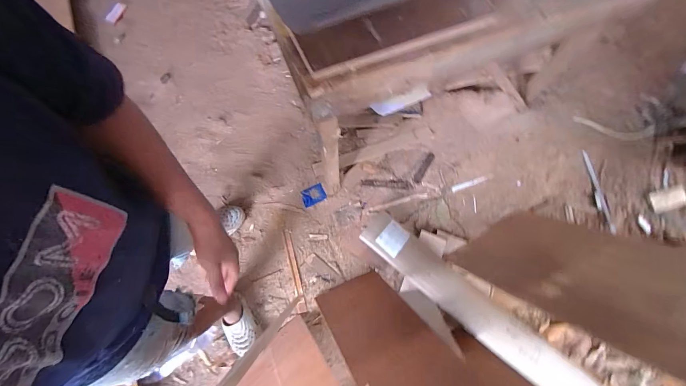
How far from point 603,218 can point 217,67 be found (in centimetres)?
219.7

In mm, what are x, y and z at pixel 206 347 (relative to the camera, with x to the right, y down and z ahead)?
(-545, 617, 1247)

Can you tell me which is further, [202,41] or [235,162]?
[202,41]

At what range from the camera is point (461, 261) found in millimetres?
1299

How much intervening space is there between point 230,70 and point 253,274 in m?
1.180

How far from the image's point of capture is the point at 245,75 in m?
1.788

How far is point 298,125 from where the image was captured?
1.654 meters

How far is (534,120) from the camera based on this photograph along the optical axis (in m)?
1.520

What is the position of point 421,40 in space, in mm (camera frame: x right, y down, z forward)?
(181, -352, 721)

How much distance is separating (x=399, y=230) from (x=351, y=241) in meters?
0.227

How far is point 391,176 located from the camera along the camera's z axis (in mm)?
1531

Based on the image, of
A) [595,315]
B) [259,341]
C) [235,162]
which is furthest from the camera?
[235,162]

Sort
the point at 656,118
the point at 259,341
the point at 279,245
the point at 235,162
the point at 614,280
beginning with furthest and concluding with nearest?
the point at 656,118
the point at 235,162
the point at 279,245
the point at 259,341
the point at 614,280

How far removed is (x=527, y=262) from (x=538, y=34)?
79.0 centimetres

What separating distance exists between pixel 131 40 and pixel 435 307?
2358 mm

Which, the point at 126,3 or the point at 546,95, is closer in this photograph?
the point at 546,95

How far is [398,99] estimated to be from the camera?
5.129 feet

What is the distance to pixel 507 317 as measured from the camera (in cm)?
133.0

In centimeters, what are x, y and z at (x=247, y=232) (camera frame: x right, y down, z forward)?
(-44.9, 18.5, 146.7)

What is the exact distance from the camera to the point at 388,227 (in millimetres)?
1341

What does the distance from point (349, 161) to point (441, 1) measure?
0.891 m

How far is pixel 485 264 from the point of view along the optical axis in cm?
124.3

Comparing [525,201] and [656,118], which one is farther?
[656,118]
